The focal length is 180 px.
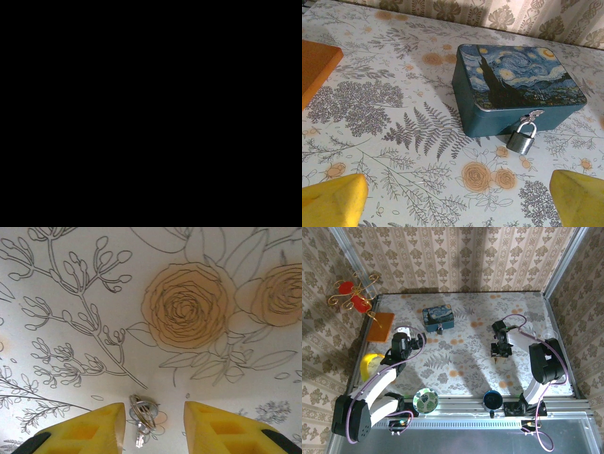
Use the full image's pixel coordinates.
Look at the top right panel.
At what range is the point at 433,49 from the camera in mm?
387

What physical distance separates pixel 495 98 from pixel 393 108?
0.512ft

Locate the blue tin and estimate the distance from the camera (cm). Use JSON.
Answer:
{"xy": [491, 113], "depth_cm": 22.5}

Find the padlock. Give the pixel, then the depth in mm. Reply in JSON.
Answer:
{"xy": [522, 140], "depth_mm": 263}

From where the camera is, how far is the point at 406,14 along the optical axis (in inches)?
17.56

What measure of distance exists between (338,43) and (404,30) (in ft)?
0.443

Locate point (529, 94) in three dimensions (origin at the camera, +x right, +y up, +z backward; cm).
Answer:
(10.1, 2.7, -24.8)

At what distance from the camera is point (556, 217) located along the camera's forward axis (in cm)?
23.4

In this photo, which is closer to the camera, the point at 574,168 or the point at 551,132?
the point at 574,168

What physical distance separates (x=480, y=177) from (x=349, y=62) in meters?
0.294

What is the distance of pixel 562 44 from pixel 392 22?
0.448 m

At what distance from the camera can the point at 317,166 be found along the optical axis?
219mm

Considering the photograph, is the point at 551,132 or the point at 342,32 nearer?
the point at 551,132

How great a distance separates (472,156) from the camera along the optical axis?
263 mm

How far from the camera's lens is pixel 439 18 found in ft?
1.544

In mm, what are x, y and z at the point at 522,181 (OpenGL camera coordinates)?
(94, -93, -254)

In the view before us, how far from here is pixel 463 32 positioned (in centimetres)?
44.6

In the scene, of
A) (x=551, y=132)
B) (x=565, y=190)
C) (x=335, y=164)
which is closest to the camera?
(x=565, y=190)

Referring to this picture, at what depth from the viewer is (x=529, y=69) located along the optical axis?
0.915 feet
